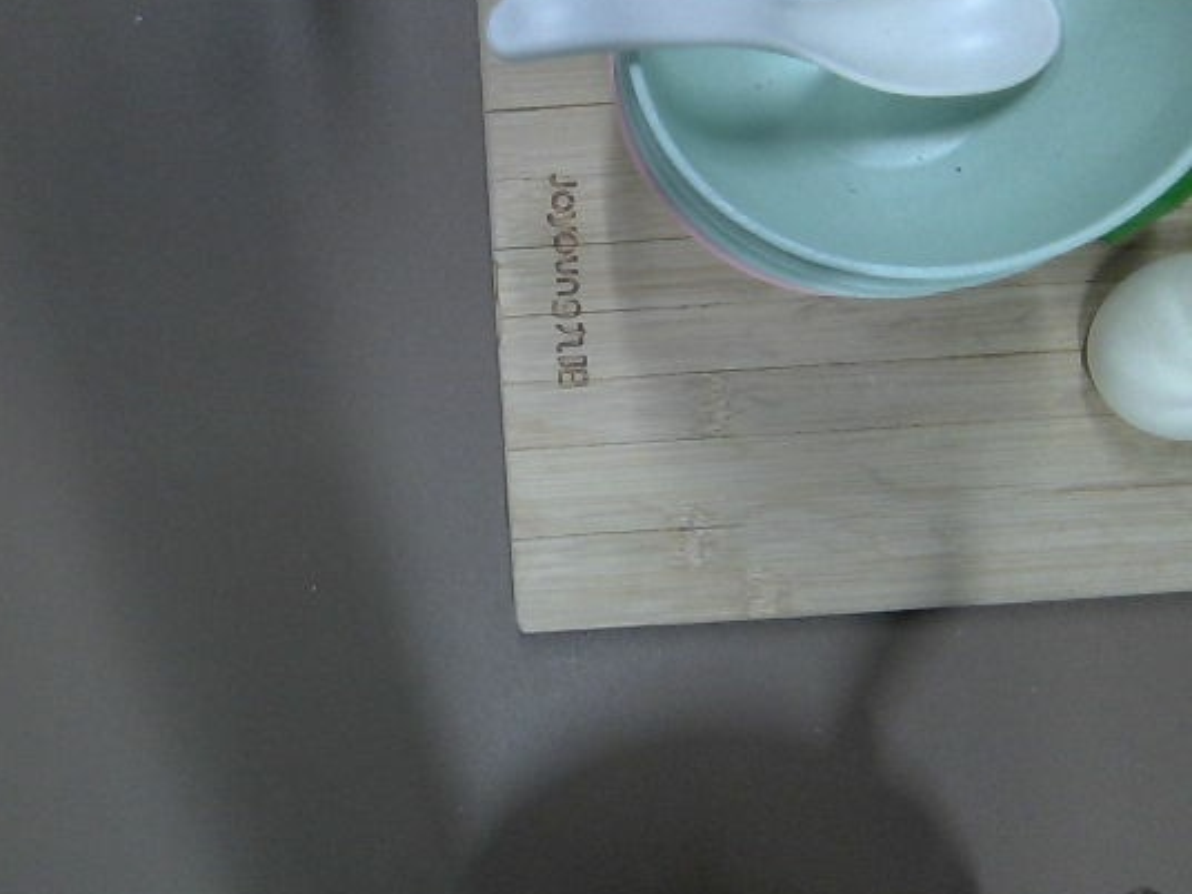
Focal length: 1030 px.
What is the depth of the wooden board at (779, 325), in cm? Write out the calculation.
True size: about 19.8 cm
Endpoints: (500, 342), (1095, 307)
Size in the image = sqrt((1095 - 500)^2 + (342 - 307)^2) = 596 px
Distance = focal length * true size / size in the image = 1030 * 19.8 / 596 = 34.2 cm
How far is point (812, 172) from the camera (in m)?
0.28
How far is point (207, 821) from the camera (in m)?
0.37
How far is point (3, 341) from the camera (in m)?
0.36
